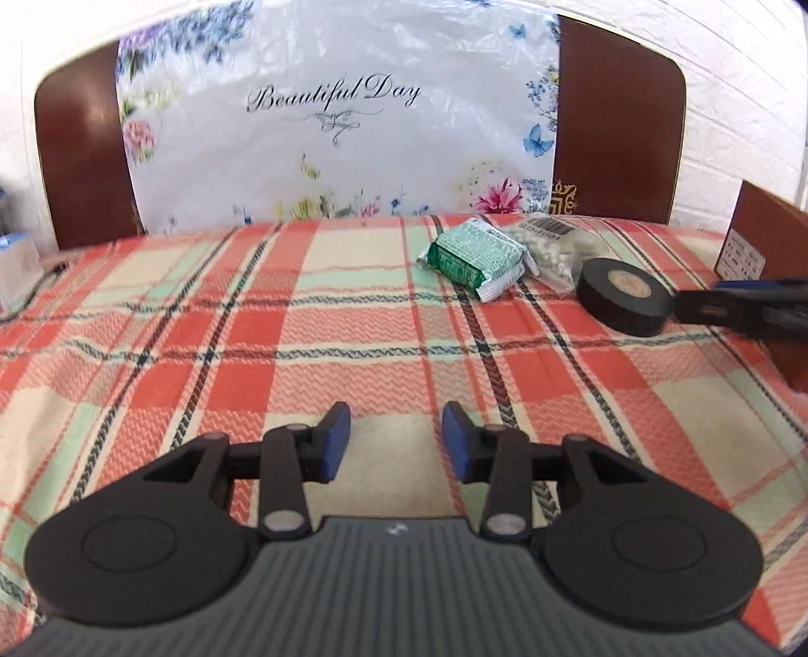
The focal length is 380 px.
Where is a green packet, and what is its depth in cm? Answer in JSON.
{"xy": [474, 258], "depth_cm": 23.4}
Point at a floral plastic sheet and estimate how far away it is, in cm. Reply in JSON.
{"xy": [333, 127], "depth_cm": 33.0}
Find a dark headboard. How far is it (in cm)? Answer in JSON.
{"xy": [621, 127], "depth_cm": 33.9}
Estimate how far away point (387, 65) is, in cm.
29.9
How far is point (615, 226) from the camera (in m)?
0.35
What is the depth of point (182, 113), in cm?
29.7
